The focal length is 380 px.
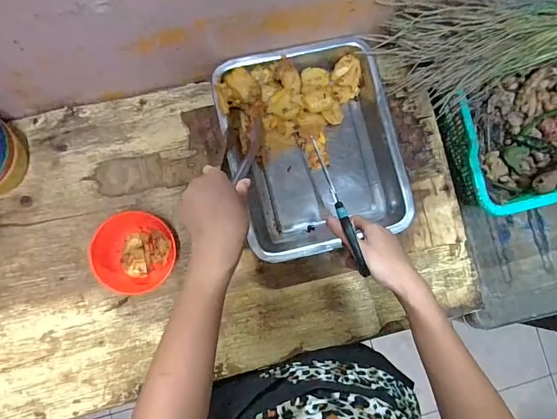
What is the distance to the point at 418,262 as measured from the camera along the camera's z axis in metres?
0.571

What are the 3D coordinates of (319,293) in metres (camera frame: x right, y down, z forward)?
(0.063, 0.128, 0.561)

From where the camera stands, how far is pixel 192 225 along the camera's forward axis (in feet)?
1.210

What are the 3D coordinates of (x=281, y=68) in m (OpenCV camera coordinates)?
(0.006, -0.201, 0.572)

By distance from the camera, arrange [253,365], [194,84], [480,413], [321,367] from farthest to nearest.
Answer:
[194,84], [253,365], [321,367], [480,413]

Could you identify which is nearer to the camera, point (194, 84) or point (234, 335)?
point (234, 335)

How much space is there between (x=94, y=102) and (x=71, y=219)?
0.179 metres

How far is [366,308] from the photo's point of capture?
560 mm

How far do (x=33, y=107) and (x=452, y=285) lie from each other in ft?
2.221

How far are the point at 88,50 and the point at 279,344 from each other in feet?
1.508

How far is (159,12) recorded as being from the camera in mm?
460

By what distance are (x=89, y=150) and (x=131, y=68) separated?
0.141m

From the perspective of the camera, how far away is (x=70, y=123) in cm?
60.1

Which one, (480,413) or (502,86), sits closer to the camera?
(480,413)

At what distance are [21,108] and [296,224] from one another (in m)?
0.428

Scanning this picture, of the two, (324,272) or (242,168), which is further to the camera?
(324,272)

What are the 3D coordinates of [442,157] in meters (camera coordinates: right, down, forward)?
(0.261, -0.080, 0.597)

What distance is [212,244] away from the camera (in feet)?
1.177

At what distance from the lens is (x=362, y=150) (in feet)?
1.958

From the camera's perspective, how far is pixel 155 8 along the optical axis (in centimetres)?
45.2

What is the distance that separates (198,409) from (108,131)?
44.4cm

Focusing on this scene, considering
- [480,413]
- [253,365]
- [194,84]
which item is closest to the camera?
[480,413]

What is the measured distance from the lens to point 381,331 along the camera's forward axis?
1.823 feet
